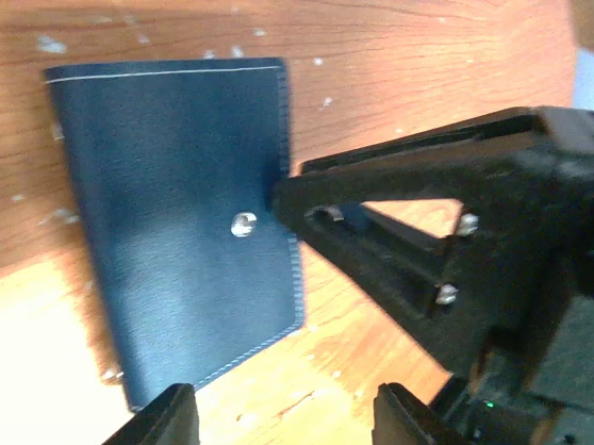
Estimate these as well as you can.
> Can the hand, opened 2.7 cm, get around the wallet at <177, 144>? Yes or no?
no
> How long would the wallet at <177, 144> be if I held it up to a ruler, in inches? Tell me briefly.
The longest measurement of the wallet at <177, 144> is around 4.2 in.
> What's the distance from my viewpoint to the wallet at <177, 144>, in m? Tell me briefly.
From the lens, the wallet at <177, 144> is about 0.121 m away.
